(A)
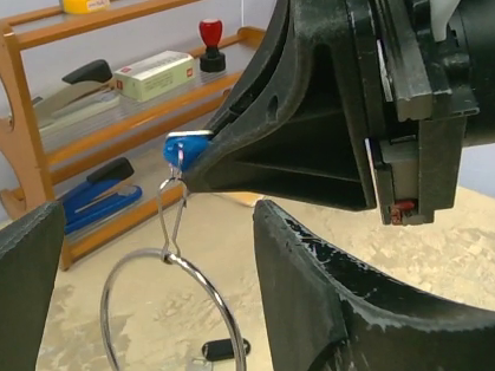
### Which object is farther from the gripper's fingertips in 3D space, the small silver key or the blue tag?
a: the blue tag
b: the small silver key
b: the small silver key

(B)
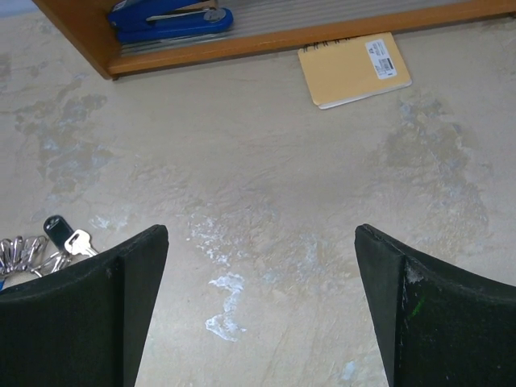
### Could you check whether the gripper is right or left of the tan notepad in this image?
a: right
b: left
b: left

